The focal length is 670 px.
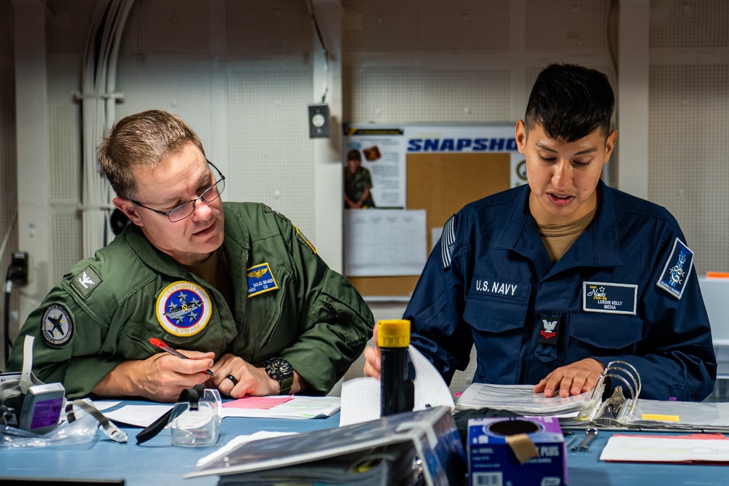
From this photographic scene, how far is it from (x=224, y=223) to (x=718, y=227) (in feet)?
8.58

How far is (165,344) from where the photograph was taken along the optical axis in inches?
74.6

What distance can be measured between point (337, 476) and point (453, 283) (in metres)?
1.10

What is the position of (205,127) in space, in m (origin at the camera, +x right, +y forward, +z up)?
(-0.84, 3.57, 0.61)

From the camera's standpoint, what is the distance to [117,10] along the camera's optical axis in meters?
3.49

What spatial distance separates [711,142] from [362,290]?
6.35 feet

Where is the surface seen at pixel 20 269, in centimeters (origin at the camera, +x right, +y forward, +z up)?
(-181, 354, -14)

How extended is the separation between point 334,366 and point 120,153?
909 mm

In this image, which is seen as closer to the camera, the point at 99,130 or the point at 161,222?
the point at 161,222

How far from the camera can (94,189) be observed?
11.7 ft

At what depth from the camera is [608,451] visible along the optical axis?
1297mm

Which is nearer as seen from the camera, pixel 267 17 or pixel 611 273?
pixel 611 273

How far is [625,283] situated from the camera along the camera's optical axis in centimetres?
183

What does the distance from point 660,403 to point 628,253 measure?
0.44 metres

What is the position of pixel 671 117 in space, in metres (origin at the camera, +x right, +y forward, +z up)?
(1.56, 3.43, 0.64)

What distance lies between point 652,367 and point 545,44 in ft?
7.31

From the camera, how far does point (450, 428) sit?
1.10 metres

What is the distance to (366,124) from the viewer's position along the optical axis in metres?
3.53

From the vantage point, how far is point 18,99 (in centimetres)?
354

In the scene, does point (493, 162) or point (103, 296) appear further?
point (493, 162)

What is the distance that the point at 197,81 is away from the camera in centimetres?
357
